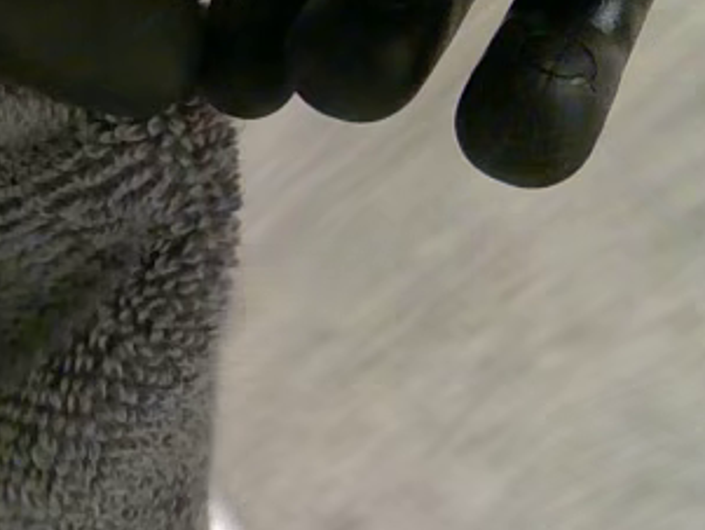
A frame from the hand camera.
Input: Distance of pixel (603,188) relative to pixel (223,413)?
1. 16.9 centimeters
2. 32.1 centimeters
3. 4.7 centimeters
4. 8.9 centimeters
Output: 2
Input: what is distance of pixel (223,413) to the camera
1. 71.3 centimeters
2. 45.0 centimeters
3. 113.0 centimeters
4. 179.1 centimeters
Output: 1
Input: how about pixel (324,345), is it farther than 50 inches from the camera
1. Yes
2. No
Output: 2
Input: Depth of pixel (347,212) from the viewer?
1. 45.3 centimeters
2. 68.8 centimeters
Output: 2
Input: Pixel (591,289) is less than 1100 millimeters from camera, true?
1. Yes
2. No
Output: 1
